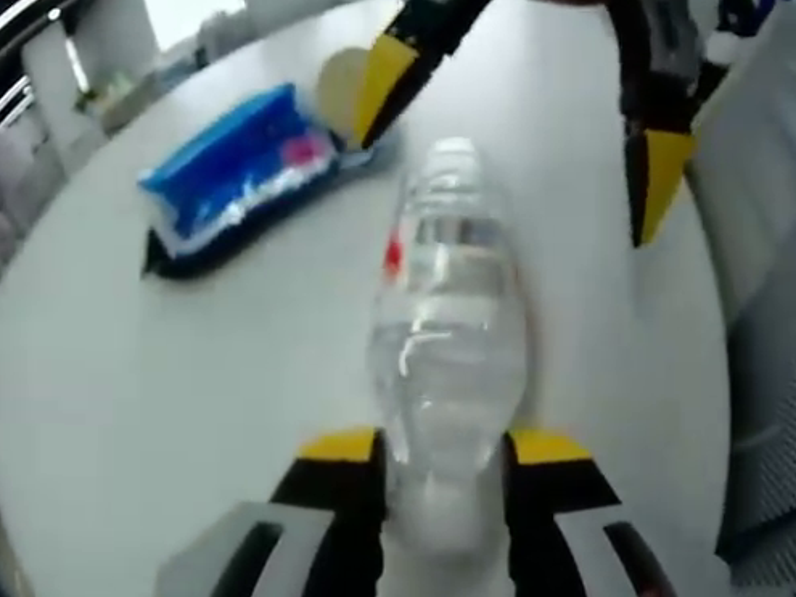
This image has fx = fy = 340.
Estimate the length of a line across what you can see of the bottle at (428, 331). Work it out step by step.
Physical size ≈ 5.2 cm
Endpoints: (373, 331), (525, 331)
Size in the image = 525 - 373 = 152 px
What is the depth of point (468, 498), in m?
0.12
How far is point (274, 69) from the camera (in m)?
0.51
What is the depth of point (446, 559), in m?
0.10
